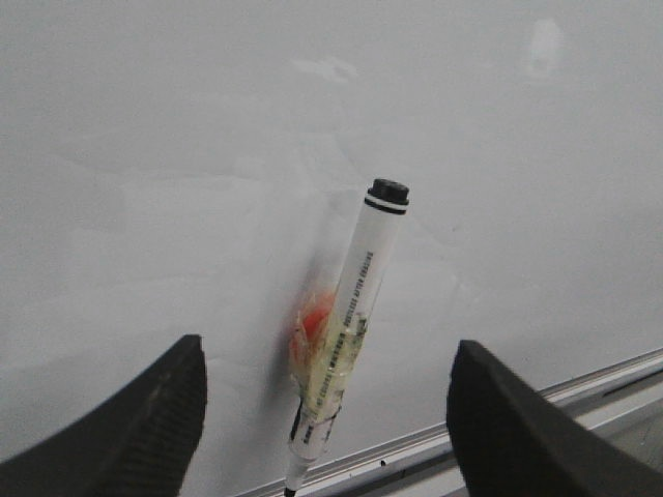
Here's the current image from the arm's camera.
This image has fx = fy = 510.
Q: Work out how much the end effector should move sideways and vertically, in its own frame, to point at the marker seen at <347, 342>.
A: The gripper should go 0.007 meters to the right and 0.032 meters down.
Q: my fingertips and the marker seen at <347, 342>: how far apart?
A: About 0.069 meters straight-line.
